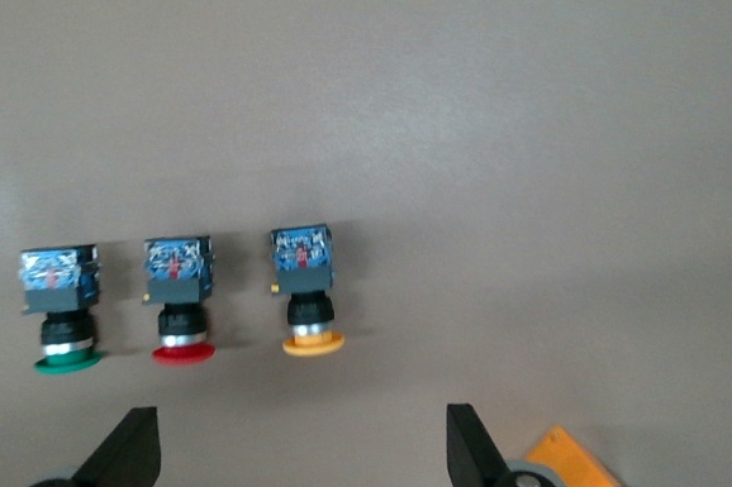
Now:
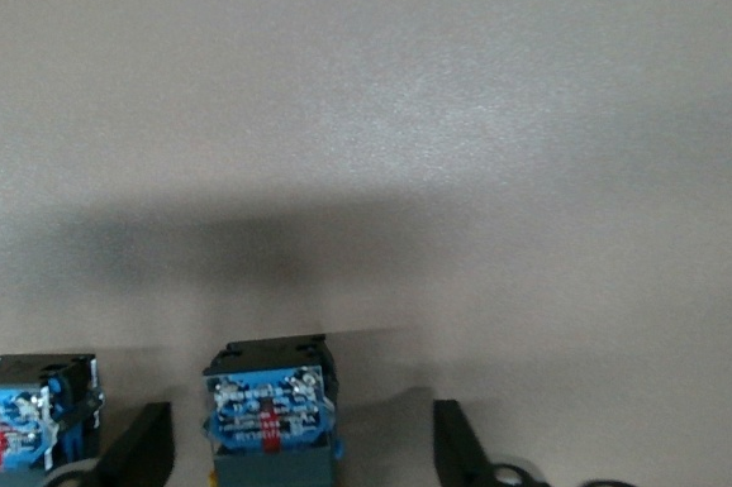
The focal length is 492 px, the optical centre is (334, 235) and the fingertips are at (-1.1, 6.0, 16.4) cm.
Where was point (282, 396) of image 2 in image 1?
[308, 241]
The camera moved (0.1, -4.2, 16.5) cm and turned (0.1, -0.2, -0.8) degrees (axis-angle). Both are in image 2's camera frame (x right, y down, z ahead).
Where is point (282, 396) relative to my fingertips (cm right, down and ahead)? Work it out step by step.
Same point in image 1: (308, 241)
Lens distortion: small
Corrected for the turn = (308, 241) rotated by (-0.1, 0.2, 0.8) degrees = (310, 242)
Parallax in y = 242 − 396 = -154 px
Pixels from centre = 242 − 235 = 7 px
Depth = (focal length × move down − pixels from centre × move ahead) / parallax = (492 × (-4.2) − 7 × 16.5) / (-154) = (-2066.4 − 115.5) / (-154) = -2181.9 / (-154) = 14.2 cm
Right of the camera = (x − centre x) × depth / focal length = (282 − 334) × 14.2 / 492 = -1.5 cm
Down from the camera = (y − centre y) × depth / focal length = (396 − 235) × 14.2 / 492 = 4.6 cm
From the fingertips = (right, down, depth) − fingertips = (-1.5, 4.6, 14.2) − (-1.1, 6.0, 16.4) = (-0.4, -1.4, -2.2) cm
Is that point where the fingertips would close? maybe
